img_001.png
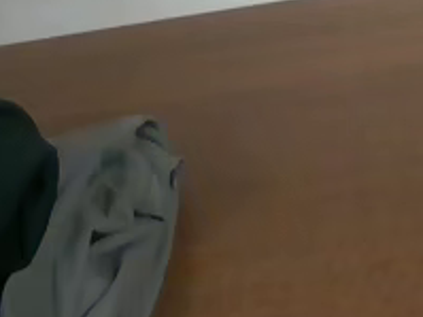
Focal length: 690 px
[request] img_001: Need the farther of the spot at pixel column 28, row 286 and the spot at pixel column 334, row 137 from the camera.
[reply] The more distant is the spot at pixel column 334, row 137.
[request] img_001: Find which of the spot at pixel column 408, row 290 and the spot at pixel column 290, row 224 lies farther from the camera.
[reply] The spot at pixel column 290, row 224, it's more distant.
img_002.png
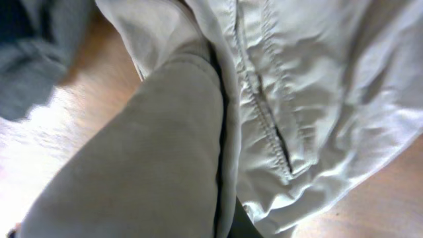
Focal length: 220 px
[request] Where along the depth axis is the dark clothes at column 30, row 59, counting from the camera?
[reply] The camera is 0.142 m from the dark clothes at column 30, row 59.
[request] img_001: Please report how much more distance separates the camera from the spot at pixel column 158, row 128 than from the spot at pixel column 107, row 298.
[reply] My estimate is 0.089 m.
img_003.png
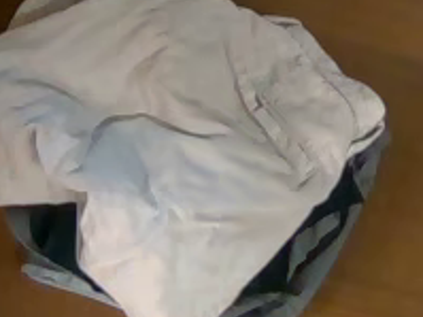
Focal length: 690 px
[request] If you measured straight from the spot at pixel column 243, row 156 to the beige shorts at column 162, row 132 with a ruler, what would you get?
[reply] Best guess: 0.054 m.
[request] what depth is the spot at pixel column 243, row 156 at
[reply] That's 0.460 m.
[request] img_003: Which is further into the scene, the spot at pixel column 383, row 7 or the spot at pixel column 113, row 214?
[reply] The spot at pixel column 383, row 7, I'd say.
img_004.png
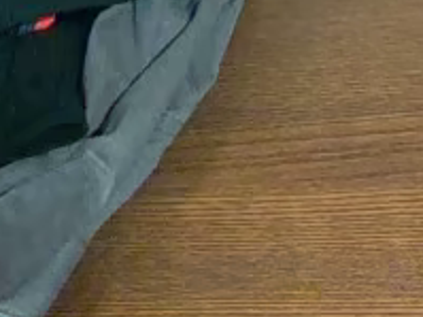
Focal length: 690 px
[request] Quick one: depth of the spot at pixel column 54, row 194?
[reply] Somewhere near 0.240 m.
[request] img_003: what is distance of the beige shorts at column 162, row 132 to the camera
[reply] Roughly 0.453 m from the viewpoint.
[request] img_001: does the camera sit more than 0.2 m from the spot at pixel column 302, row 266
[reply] yep
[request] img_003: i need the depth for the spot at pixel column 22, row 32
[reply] Looks like 0.486 m.
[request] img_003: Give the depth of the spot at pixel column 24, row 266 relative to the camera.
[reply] The depth is 0.626 m.
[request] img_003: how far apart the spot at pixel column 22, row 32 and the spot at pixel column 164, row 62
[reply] approx 0.098 m
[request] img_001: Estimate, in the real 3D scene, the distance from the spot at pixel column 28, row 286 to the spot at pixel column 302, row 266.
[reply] approx 0.126 m
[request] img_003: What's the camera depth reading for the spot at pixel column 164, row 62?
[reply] Looks like 0.475 m.
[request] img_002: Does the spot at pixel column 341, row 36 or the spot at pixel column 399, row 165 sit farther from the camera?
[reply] The spot at pixel column 399, row 165 is further away.
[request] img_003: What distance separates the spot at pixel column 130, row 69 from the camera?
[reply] 0.473 m or so.
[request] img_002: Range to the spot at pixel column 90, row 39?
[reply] Roughly 0.179 m.
